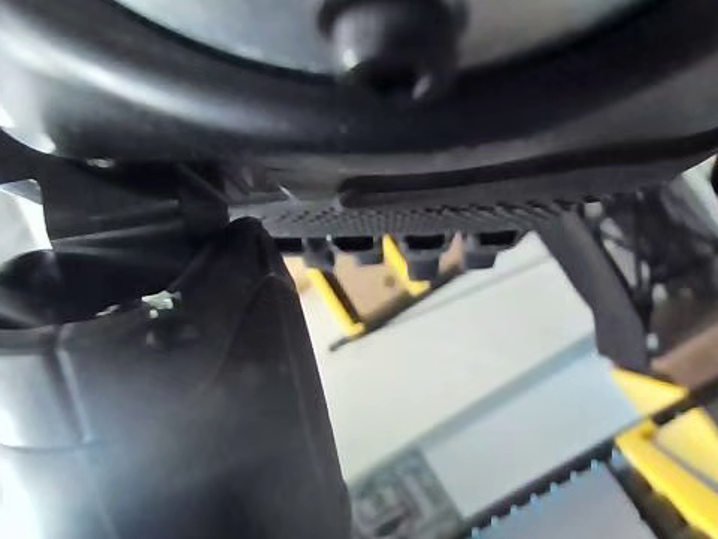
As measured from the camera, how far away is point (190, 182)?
0.213 feet

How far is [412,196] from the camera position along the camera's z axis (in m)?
0.075

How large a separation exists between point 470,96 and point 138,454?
0.064 meters

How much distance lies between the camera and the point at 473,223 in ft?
0.282

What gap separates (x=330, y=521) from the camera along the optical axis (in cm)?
7.4

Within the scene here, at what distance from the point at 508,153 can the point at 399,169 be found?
16 mm

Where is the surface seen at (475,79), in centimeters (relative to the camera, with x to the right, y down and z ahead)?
(1.6, -2.6, 6.4)

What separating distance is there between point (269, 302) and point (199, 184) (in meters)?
0.020

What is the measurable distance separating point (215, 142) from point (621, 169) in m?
0.059

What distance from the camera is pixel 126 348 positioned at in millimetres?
53

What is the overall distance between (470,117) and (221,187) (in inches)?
1.49

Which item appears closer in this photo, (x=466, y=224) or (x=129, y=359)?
(x=129, y=359)

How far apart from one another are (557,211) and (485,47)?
0.034 meters

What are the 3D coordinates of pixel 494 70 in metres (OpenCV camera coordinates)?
(0.018, -0.027, 0.064)

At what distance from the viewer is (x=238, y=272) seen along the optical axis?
0.217 ft

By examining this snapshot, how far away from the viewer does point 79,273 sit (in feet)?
0.210

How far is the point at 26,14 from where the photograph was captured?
50 mm

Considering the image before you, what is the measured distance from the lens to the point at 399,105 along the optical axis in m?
0.063

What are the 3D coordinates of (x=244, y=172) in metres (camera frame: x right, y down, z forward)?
(-0.017, -0.014, 0.067)
